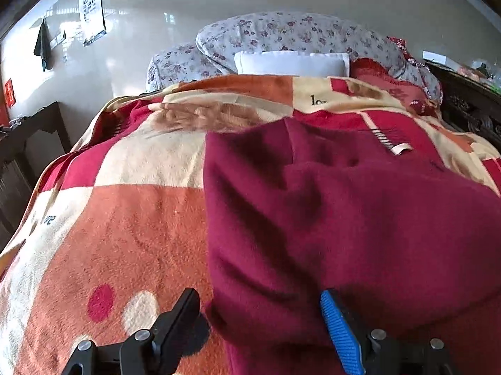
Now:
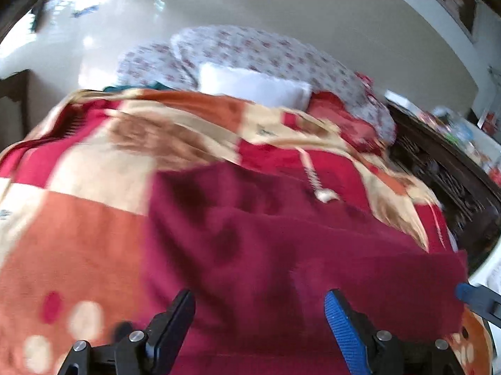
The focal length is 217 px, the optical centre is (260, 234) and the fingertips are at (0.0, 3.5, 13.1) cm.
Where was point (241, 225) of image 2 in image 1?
[325, 179]
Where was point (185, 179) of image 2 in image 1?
[249, 138]
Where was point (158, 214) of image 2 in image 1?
[223, 179]
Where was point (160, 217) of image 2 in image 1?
[225, 181]
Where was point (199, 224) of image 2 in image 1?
[273, 185]
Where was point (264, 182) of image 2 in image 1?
[336, 138]
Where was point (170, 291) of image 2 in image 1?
[245, 265]
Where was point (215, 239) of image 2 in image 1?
[295, 199]
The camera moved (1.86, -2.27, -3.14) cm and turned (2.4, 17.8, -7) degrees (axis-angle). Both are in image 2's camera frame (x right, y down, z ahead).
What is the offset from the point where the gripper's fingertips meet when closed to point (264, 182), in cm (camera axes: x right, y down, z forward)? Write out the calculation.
In image 1: (336, 138)
Lens distortion: too large to triangulate
Depth ≈ 23.6 cm
Right of the camera = (x − centre x) × depth ÷ focal length = (264 − 260) × 23.6 ÷ 217 = 0.4 cm
Down from the camera = (y − centre y) × depth ÷ focal length = (182 − 234) × 23.6 ÷ 217 = -5.7 cm
From the fingertips = (right, down, depth) − fingertips = (0.4, -5.7, 23.6) − (0.0, 3.5, 13.1) = (0.4, -9.2, 10.5) cm
Is that point where the fingertips would close? no
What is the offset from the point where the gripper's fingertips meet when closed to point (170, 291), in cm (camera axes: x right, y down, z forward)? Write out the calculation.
In image 1: (245, 265)
Lens distortion: too large to triangulate
Depth ≈ 14.7 cm
Right of the camera ≈ -6.7 cm
Down from the camera ≈ 4.2 cm
From the fingertips = (right, down, depth) − fingertips = (-6.7, 4.2, 14.7) − (0.0, 3.5, 13.1) = (-6.7, 0.7, 1.6) cm
Is that point where the fingertips would close? no
